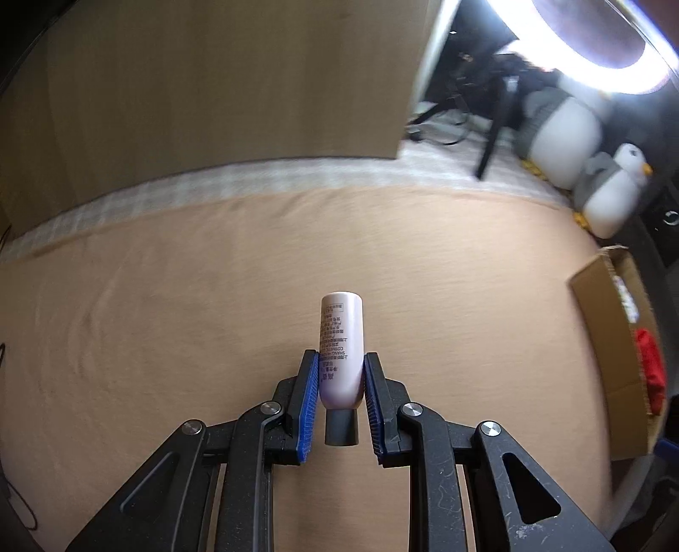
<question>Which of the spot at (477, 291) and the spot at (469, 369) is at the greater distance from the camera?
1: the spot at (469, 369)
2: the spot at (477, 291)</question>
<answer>2: the spot at (477, 291)</answer>
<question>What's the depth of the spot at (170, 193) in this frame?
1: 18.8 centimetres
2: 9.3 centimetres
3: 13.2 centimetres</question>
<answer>1: 18.8 centimetres</answer>
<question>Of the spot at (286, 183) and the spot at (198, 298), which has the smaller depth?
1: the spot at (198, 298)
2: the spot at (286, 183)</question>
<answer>1: the spot at (198, 298)</answer>
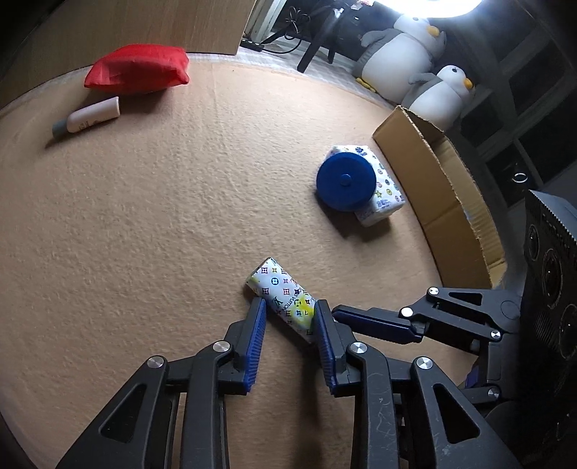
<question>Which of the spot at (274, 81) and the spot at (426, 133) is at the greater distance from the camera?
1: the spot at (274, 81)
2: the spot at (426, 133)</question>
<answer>2: the spot at (426, 133)</answer>
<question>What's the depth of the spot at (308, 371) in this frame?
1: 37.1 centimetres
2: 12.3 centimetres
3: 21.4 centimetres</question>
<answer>2: 12.3 centimetres</answer>
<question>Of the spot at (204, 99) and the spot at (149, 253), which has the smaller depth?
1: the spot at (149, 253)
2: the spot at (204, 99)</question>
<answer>1: the spot at (149, 253)</answer>
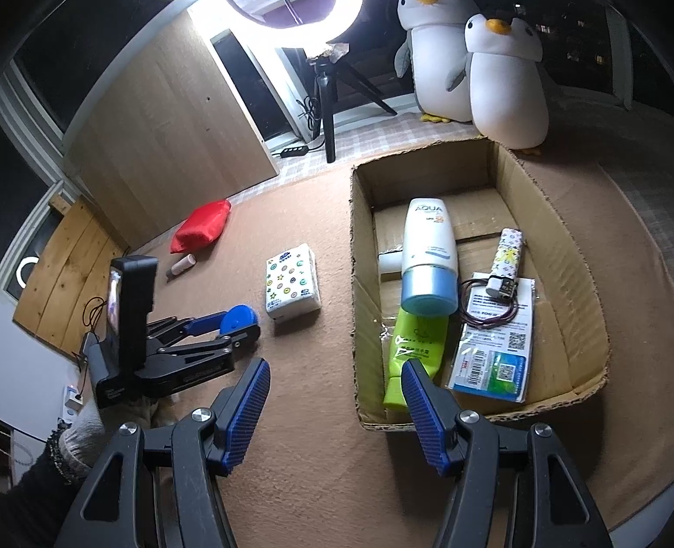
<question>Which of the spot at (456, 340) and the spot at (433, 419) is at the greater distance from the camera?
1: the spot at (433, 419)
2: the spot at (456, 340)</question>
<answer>2: the spot at (456, 340)</answer>
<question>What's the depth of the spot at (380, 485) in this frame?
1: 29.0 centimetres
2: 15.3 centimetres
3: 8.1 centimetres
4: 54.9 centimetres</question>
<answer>2: 15.3 centimetres</answer>
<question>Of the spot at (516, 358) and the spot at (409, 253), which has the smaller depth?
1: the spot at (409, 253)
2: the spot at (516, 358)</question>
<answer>2: the spot at (516, 358)</answer>
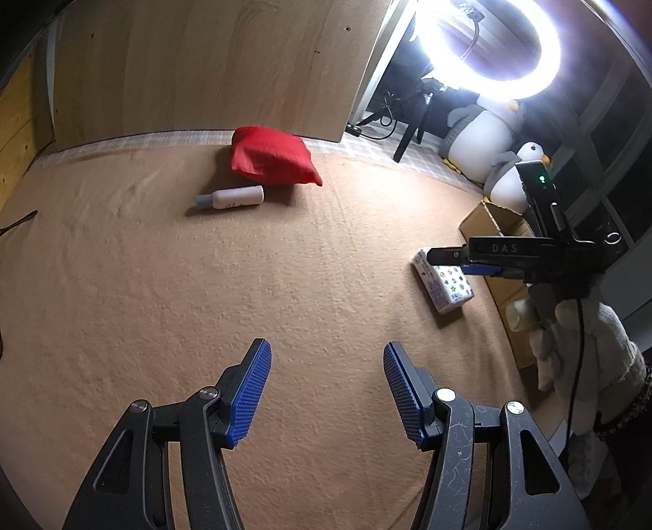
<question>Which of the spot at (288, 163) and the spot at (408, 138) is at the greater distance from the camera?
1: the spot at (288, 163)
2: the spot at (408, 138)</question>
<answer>2: the spot at (408, 138)</answer>
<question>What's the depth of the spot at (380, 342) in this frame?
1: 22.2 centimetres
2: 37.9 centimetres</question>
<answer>1: 22.2 centimetres</answer>
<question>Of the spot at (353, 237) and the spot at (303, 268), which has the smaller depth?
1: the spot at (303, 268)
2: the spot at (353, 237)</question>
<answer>1: the spot at (303, 268)</answer>
